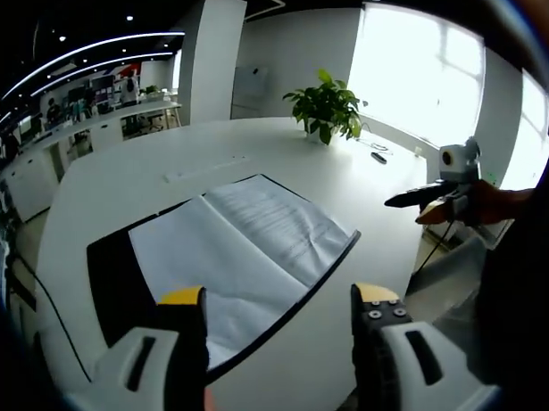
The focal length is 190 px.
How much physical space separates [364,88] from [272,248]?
2508 mm

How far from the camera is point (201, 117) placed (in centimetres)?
250.1

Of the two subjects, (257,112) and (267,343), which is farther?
(257,112)

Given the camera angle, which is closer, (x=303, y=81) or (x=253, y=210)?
(x=253, y=210)

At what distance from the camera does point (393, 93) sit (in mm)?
1657

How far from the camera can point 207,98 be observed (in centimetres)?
238.2

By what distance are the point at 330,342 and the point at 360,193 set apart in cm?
43.6

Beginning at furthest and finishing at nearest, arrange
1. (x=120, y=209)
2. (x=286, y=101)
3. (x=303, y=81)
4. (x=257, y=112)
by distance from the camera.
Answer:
1. (x=257, y=112)
2. (x=286, y=101)
3. (x=303, y=81)
4. (x=120, y=209)

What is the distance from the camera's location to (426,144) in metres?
1.588

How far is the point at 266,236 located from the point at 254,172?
262 millimetres

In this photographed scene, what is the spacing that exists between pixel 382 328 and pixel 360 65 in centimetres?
274.1

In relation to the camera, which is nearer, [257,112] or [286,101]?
[286,101]

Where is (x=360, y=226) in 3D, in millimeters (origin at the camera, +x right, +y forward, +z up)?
(196, 398, -48)

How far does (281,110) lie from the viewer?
109.63 inches

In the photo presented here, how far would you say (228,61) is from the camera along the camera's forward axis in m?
2.183

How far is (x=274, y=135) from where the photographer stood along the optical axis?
2.924 ft

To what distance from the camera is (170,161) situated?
541 mm

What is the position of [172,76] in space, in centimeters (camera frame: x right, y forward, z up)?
(-355.6, 464.3, 444.8)

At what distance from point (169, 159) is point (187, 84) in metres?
2.419

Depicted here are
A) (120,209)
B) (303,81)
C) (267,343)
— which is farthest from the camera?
(303,81)

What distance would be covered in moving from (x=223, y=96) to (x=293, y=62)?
48.31 inches

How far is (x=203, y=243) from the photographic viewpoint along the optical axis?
0.298m

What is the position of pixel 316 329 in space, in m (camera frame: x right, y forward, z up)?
(0.055, 0.207, -0.166)
